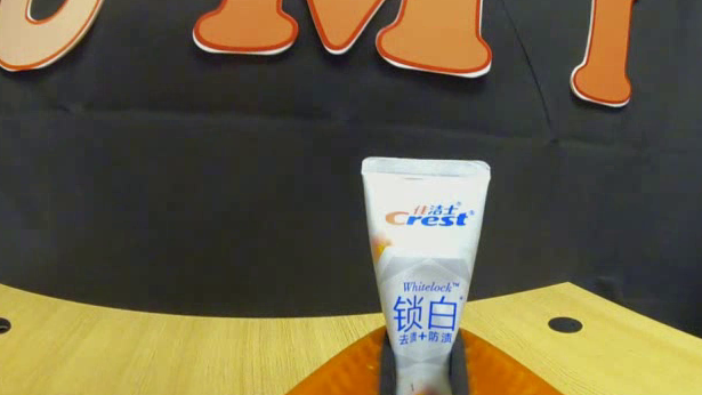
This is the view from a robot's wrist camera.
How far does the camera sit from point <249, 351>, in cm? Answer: About 45.0 cm.
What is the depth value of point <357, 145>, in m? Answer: The camera is 0.462 m from point <357, 145>.
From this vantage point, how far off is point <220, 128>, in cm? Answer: It's about 42.5 cm away.
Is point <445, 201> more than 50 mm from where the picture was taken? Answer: Yep.
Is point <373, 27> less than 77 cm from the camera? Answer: Yep.
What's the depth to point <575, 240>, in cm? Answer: Point <575, 240> sits about 60.1 cm away.
